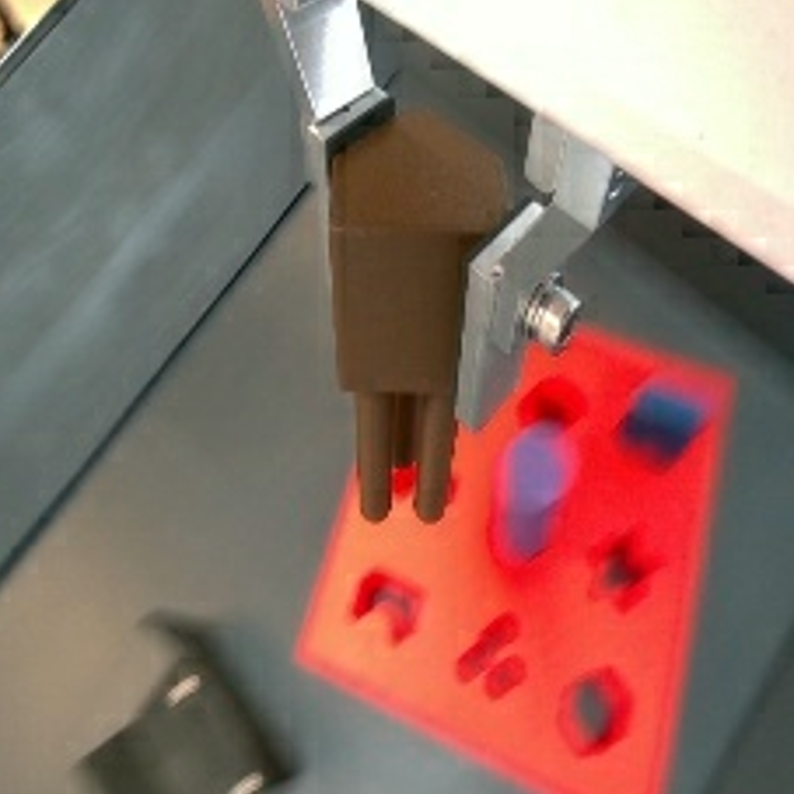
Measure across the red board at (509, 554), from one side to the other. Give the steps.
Real size ≈ 23.5 cm
Edges: (342, 502), (693, 612)
Apparent size = √((693 - 342)² + (612 - 502)²) = 368 px
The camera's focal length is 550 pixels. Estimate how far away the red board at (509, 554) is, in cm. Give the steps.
Depth = focal length × real size / apparent size = 550 × 23.5 / 368 = 35.1 cm
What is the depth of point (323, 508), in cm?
45.0
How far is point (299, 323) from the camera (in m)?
0.50
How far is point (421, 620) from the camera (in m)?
0.37
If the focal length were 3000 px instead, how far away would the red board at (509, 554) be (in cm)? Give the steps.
Depth = focal length × real size / apparent size = 3000 × 23.5 / 368 = 191.6 cm
